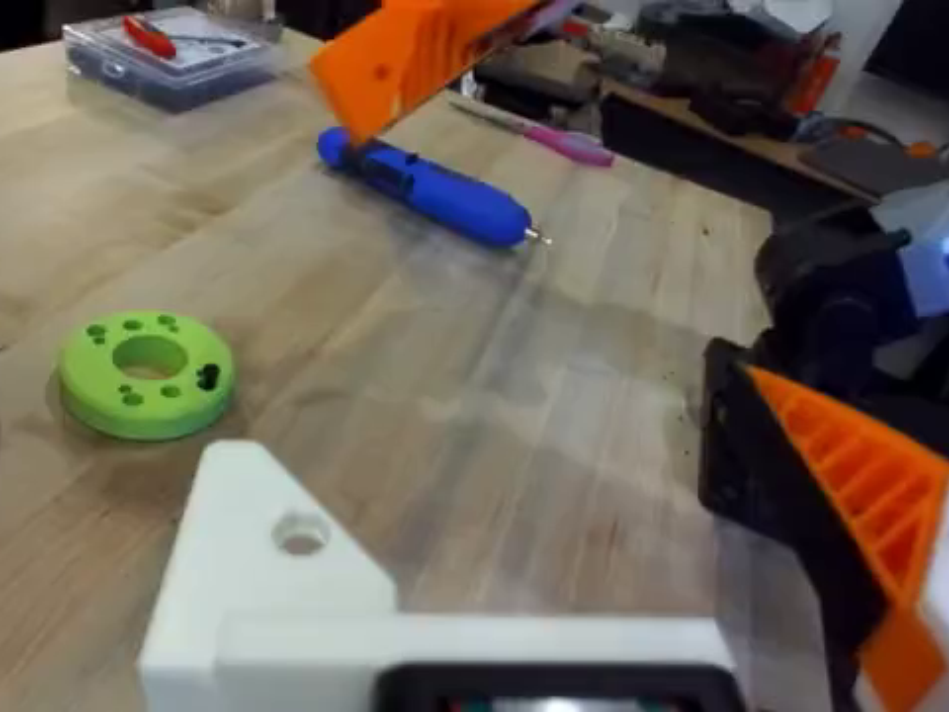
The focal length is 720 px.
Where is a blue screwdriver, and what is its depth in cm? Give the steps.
Position in the image: (428, 182)
Opposite edges: (319, 134), (528, 235)
Size in the image = √((528 - 319)² + (235 - 134)²) = 232 px
Actual size ≈ 21.1 cm
Depth = focal length · actual size / size in the image = 720 · 21.1 / 232 = 65.5 cm
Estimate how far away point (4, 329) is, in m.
0.398
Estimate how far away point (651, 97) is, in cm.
189.4
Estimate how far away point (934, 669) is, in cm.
9.6
